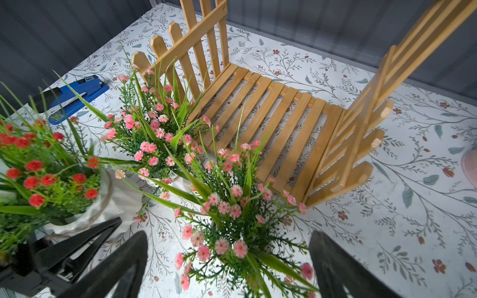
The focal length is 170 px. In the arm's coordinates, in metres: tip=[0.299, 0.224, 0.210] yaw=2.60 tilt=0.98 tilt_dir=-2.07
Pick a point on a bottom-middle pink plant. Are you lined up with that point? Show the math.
Bottom-middle pink plant: pixel (224, 206)
Where the gripper would land if lowered vertically: (236, 243)
Offset right in the picture ≈ -0.010 m
Offset up in the picture ≈ 0.027 m
Picture right, in the arm's axes = (cos(yaw), sin(yaw)) = (cos(2.60), sin(2.60)) = (-0.857, 0.516)
Picture up, in the arm's axes = (-sin(yaw), cos(yaw)) = (-0.516, -0.857)
Move = offset right × picture right + offset up × picture up = -0.010 × (-0.857, 0.516) + 0.027 × (-0.516, -0.857) = (-0.005, -0.028) m
Target = tip + move = (0.299, 0.224) + (-0.005, -0.028) = (0.294, 0.196) m
Distance to move = √((-0.005)² + (-0.028)²) = 0.028 m
Lined up (within 0.02 m)? 0.028 ≥ 0.02, so no
